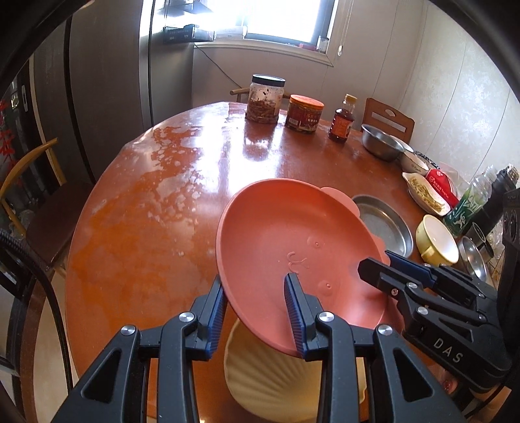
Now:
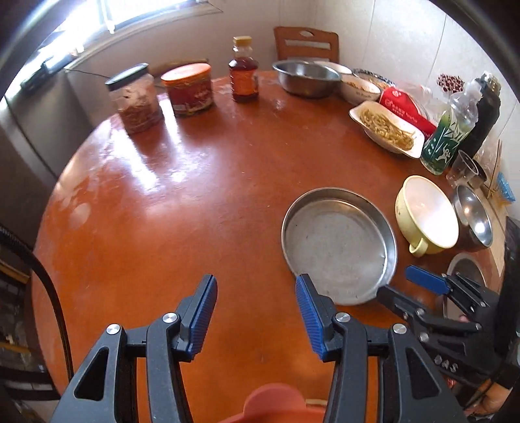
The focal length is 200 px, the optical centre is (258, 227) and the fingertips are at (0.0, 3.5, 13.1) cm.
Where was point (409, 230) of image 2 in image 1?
[423, 241]
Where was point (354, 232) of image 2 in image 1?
[387, 231]
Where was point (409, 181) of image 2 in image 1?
[429, 217]
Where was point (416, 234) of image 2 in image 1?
[427, 243]
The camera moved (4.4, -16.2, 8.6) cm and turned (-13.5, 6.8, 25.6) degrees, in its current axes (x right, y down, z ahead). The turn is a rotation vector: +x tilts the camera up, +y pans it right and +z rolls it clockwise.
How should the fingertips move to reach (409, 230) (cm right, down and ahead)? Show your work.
Match in image 1: (423, 241)
Lens distortion: too large to triangulate
Estimated depth: about 19.1 cm
Right of the camera: about 18.5 cm
Down from the camera: about 0.4 cm
From the fingertips = (right, down, depth) - fingertips = (18.5, 0.4, 19.1) - (0.0, 3.5, 13.1) = (18.5, -3.1, 6.0) cm
Would closing now pinch that exact spot? no
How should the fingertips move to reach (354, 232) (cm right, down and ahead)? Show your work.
Match in image 1: (387, 231)
Lens distortion: too large to triangulate
Estimated depth: about 22.4 cm
Right of the camera: about 11.8 cm
Down from the camera: about 0.6 cm
From the fingertips = (right, down, depth) - fingertips = (11.8, 0.6, 22.4) - (0.0, 3.5, 13.1) = (11.8, -2.9, 9.3) cm
Would closing now pinch that exact spot? no
